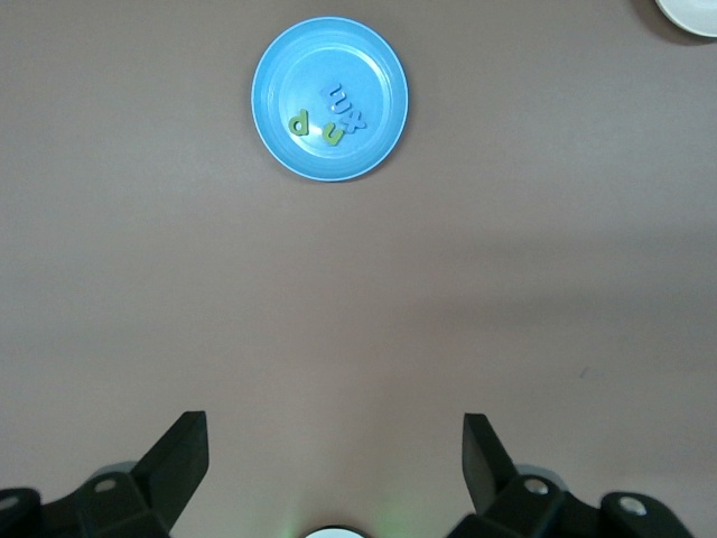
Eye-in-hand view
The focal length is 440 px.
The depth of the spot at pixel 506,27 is 55.3 cm.
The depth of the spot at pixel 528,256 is 60.6 cm.
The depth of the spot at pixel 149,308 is 62.7 cm.
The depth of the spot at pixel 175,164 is 59.0 cm.
